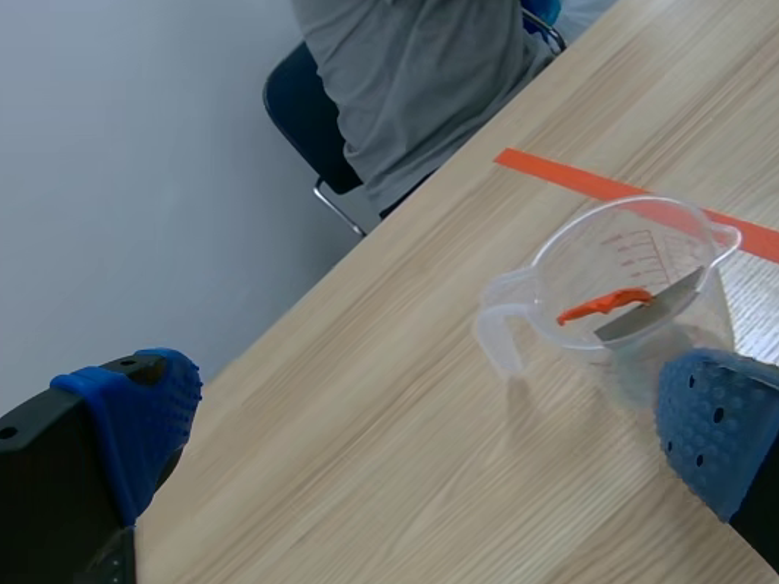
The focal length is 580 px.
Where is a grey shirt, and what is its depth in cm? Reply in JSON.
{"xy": [422, 63], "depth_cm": 79.6}
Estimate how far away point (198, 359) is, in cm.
84.9
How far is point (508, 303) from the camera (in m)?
0.311
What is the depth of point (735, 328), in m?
0.316
